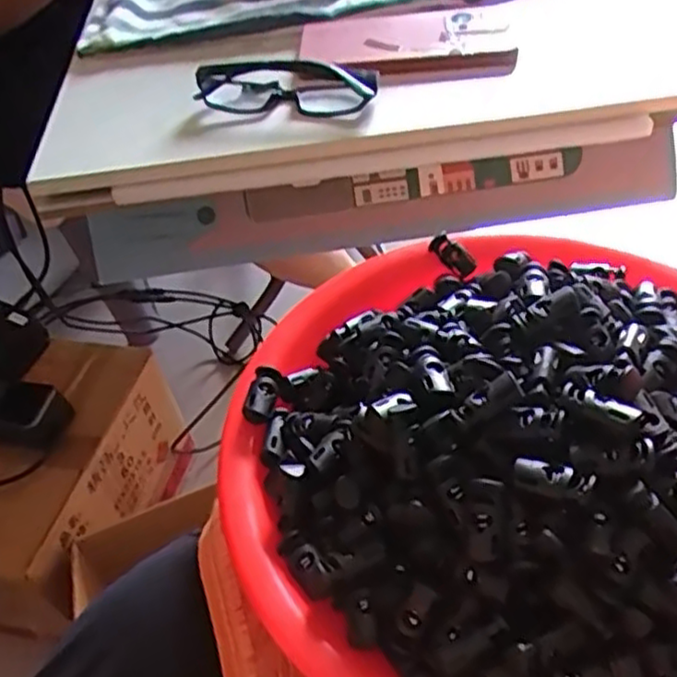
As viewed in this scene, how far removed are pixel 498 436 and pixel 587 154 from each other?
438mm

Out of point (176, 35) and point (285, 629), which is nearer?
point (285, 629)

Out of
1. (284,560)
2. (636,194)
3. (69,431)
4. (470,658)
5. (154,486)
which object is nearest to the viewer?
(470,658)

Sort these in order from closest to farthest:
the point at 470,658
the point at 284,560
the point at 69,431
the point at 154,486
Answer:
the point at 470,658 → the point at 284,560 → the point at 69,431 → the point at 154,486

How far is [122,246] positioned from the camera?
0.59 m

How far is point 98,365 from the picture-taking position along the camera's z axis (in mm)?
806

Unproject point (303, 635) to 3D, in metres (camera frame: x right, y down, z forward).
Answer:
(-0.012, 0.107, 0.257)

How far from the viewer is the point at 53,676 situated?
29.0 cm

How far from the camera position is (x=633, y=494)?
0.783ft

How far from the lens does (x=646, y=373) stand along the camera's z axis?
27.8cm

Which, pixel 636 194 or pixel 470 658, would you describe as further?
pixel 636 194

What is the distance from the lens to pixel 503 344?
0.973ft

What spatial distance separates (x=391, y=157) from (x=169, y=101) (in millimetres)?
293

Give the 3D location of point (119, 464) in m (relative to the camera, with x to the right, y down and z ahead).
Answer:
(-0.234, 0.135, 0.761)

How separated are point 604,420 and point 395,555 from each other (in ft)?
0.30

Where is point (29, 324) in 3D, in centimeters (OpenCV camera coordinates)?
(-35.6, -1.6, 81.9)

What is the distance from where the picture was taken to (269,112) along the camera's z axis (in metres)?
0.54

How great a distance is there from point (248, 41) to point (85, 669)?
0.52 meters

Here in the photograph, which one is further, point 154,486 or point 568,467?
point 154,486

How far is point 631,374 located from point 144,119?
597mm

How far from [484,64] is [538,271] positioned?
278 mm

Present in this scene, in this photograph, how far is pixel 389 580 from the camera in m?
0.27

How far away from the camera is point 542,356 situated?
0.28m
